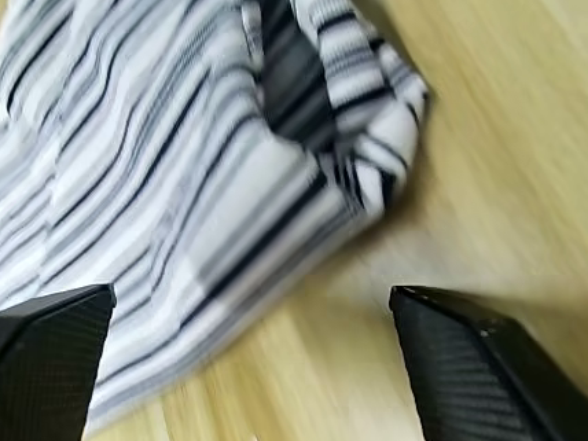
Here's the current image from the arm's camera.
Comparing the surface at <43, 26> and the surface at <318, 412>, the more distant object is the surface at <43, 26>.
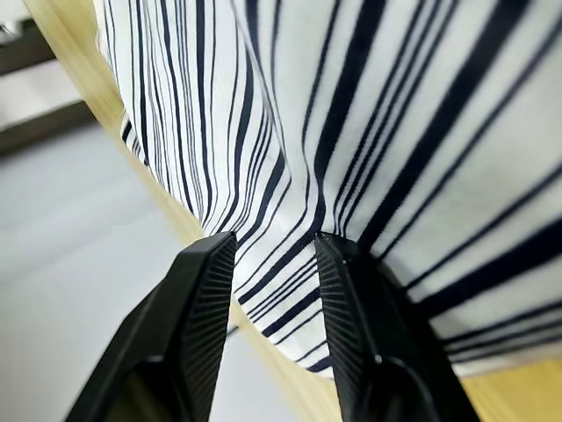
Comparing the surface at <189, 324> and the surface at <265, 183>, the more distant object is the surface at <265, 183>.
